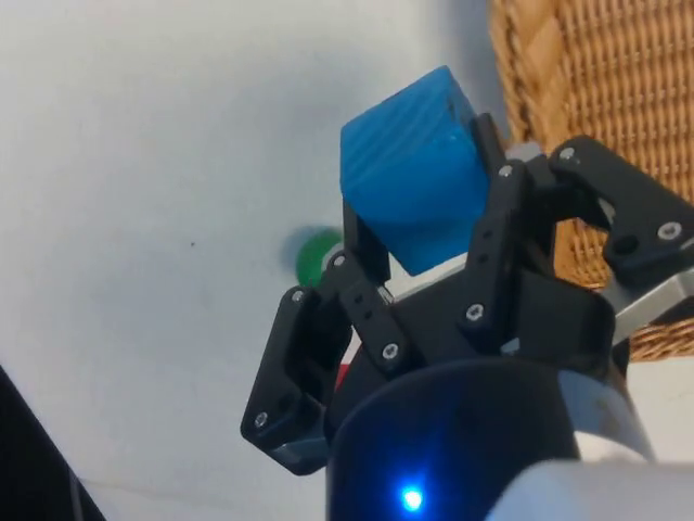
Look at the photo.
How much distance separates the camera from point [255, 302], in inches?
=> Looks like 18.8 in.
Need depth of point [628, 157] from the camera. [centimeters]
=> 38.2 cm.
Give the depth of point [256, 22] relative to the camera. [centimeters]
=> Around 35.0 cm.
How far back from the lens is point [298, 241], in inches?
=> Depth: 17.4 in.
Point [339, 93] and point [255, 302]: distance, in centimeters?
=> 17.3 cm or so.
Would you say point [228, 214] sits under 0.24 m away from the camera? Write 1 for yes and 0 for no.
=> 0
